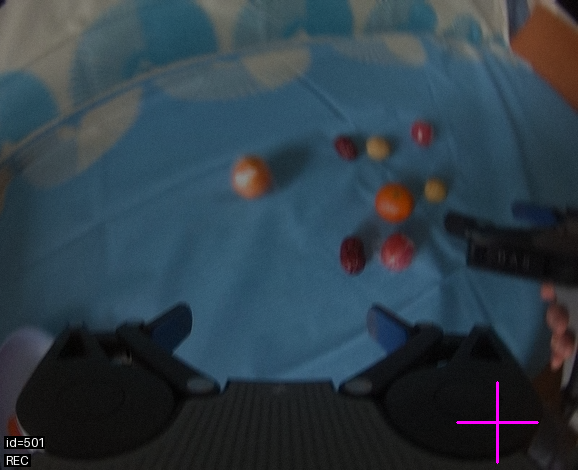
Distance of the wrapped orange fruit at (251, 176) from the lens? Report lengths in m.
0.235 m.
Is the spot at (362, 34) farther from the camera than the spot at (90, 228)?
Yes.
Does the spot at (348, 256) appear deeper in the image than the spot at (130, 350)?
Yes.
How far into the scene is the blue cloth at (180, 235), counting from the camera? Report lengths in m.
It's 0.243 m away.
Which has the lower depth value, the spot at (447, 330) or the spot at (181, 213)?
Going with the spot at (447, 330).
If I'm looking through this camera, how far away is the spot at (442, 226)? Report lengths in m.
I'd say 0.236 m.
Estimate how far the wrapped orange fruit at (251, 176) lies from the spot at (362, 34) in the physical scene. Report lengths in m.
0.486 m
